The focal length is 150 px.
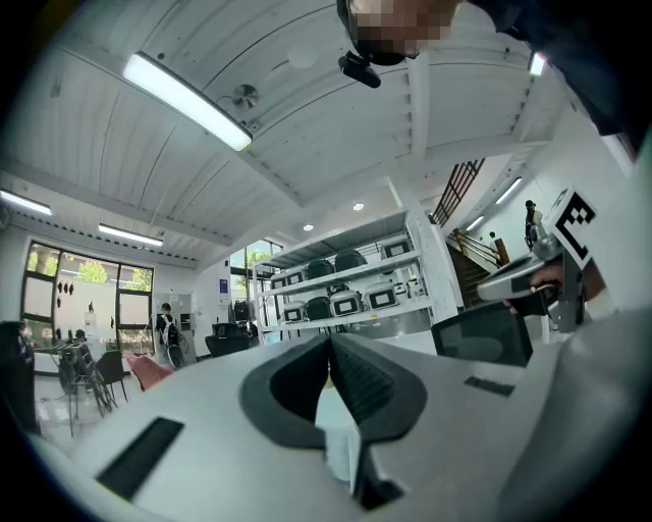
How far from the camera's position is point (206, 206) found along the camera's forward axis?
2005mm

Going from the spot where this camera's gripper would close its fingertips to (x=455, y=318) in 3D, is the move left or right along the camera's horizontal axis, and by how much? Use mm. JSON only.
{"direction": "right", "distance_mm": 630}

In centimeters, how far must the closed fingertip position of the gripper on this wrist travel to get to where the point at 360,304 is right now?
151.0

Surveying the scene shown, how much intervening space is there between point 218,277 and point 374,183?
515.6cm

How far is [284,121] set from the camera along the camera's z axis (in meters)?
1.199

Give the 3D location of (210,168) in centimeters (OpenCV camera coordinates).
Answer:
(-143.0, -111.0, 143.4)

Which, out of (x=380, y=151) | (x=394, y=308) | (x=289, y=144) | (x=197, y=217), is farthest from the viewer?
(x=197, y=217)

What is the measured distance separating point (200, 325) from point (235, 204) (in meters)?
3.469

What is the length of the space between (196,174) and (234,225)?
4.491 feet

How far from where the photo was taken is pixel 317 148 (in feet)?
5.253

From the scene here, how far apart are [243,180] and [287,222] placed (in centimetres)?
100.6

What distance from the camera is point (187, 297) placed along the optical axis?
3.071 meters

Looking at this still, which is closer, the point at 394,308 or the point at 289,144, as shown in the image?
the point at 394,308

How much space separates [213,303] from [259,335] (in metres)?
3.494

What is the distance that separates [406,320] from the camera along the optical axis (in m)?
3.789

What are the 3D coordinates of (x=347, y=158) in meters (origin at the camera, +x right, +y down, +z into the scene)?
(0.274, -1.353, 1.821)

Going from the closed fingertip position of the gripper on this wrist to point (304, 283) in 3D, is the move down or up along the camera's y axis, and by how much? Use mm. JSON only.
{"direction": "down", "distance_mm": 200}

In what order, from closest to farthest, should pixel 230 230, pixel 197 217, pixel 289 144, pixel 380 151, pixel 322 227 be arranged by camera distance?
pixel 289 144
pixel 380 151
pixel 197 217
pixel 230 230
pixel 322 227

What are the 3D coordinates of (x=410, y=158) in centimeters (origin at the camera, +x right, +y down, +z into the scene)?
(118.6, -145.1, 180.5)

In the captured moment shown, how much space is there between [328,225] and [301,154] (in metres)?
3.859

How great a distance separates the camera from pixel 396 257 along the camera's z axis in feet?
4.026

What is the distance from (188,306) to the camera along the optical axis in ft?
9.908

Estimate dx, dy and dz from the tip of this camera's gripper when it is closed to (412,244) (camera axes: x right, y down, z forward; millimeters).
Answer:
(902, -218, 1408)

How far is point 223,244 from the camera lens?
2.938 m

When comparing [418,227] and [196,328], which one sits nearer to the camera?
[418,227]

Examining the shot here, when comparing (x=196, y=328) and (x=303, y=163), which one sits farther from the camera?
(x=196, y=328)

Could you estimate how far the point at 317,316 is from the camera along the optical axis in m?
1.648
